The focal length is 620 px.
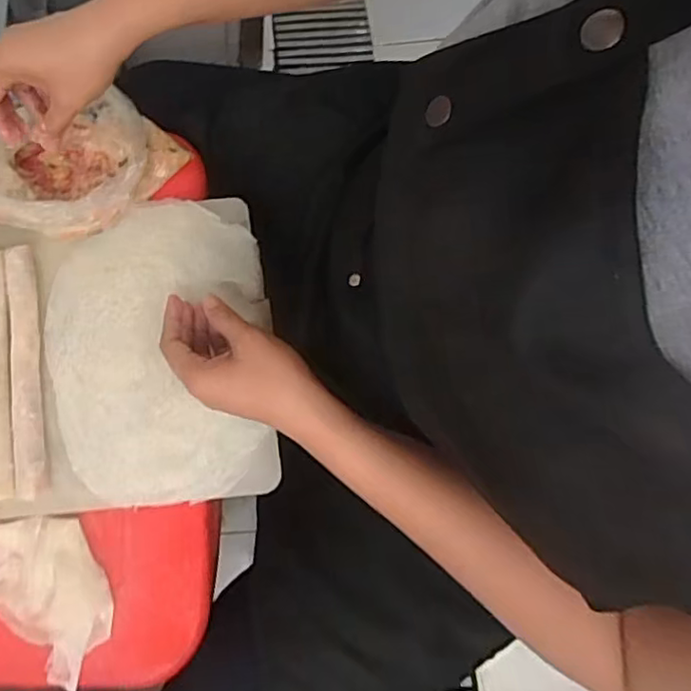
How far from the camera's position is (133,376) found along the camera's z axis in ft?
1.76

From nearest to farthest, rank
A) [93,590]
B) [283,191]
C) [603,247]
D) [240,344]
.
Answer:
[603,247] → [240,344] → [93,590] → [283,191]

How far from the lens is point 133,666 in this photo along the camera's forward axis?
51.6cm

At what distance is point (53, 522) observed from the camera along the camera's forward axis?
20.01 inches

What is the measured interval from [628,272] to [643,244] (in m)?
0.01

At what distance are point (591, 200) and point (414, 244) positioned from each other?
0.318ft

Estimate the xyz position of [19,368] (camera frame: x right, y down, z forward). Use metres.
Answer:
(-0.282, 0.020, 0.495)

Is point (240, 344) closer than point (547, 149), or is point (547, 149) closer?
point (547, 149)

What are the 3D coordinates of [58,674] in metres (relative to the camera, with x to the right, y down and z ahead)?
(-0.232, 0.255, 0.503)

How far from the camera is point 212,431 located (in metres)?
0.53

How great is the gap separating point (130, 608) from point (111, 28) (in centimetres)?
45.7

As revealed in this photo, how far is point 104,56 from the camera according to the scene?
398 mm

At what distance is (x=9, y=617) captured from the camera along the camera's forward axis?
49.9cm

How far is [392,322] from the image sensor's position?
37.9cm

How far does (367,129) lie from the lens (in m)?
0.58

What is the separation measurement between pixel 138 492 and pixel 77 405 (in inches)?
3.63

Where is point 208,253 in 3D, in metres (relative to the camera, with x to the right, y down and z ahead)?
(-0.129, -0.086, 0.548)

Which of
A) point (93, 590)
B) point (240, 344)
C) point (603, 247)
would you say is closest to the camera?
point (603, 247)

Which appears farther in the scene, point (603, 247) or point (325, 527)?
point (325, 527)

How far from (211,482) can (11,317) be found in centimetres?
22.3

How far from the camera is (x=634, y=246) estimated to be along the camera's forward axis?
0.24 meters

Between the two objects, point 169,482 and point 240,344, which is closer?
point 240,344

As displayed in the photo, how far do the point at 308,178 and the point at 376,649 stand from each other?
0.38 meters
